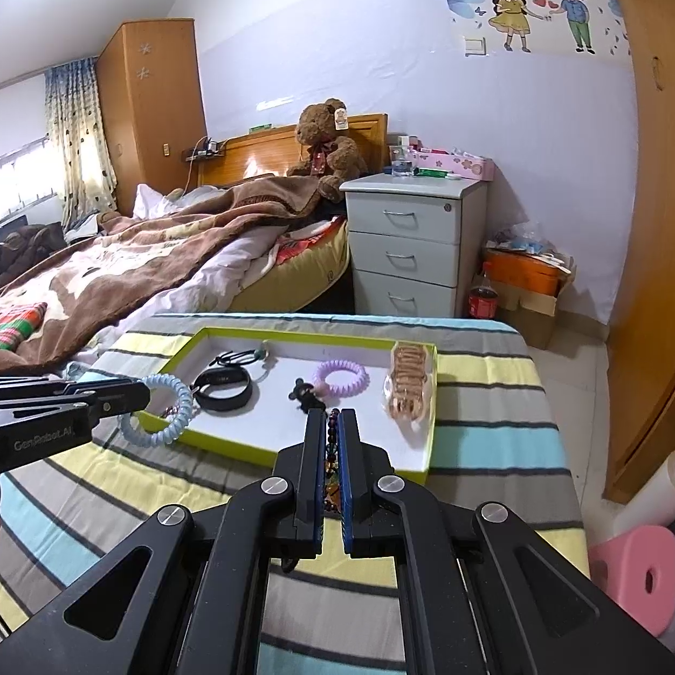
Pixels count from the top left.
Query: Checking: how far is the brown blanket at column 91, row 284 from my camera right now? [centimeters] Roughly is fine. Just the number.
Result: 79
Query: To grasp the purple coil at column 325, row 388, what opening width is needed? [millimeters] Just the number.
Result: 56
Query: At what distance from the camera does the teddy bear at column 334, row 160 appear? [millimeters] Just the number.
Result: 1063
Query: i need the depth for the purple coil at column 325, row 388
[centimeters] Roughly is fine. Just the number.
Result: 31
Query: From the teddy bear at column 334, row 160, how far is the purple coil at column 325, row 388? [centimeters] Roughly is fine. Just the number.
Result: 101
